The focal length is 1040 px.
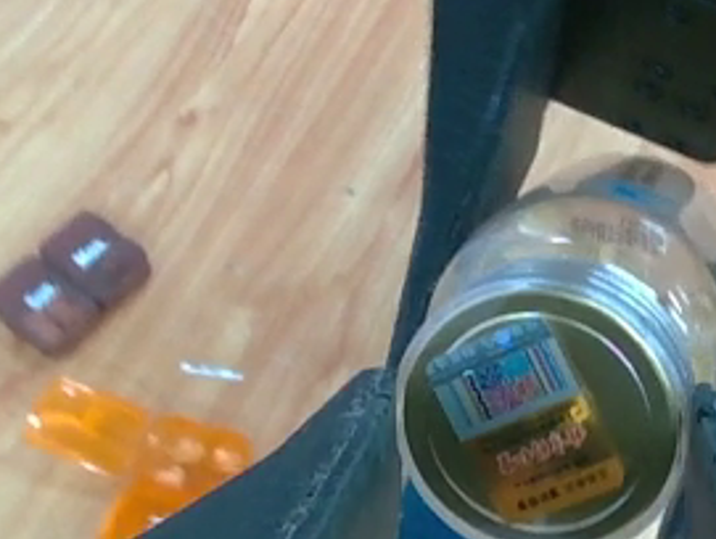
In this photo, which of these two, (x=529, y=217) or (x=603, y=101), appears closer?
(x=529, y=217)

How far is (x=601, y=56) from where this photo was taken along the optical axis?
0.639ft

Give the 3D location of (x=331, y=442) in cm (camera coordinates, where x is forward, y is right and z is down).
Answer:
(11.5, -0.2, 1.9)

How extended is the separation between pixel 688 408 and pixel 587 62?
91mm

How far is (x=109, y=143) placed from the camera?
1.690 ft

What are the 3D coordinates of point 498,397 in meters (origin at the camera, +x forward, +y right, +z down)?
(0.134, 0.018, 0.017)

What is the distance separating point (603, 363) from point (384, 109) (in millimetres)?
405

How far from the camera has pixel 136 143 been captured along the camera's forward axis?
515 mm

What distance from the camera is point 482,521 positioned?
139mm

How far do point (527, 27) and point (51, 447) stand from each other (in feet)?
0.997

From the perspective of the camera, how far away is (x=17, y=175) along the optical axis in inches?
19.96

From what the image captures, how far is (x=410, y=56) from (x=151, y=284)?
0.176 meters

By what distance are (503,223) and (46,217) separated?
14.70 inches

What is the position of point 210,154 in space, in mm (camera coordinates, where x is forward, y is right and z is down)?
(511, -68, -55)

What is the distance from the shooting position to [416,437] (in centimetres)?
12.7

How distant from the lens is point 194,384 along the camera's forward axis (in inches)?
17.82

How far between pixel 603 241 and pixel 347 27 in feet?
1.386

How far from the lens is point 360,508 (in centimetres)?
9.6

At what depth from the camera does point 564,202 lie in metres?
0.159
